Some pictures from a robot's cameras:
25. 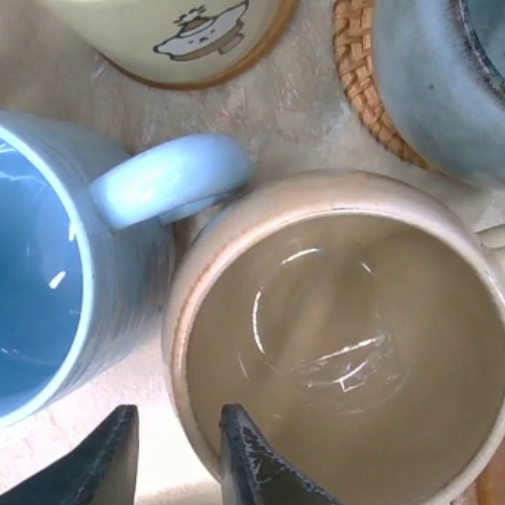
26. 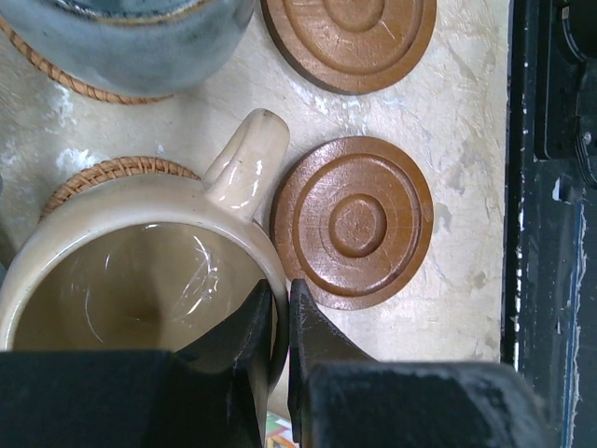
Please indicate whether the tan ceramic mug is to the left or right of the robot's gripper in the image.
left

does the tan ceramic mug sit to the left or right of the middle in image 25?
right

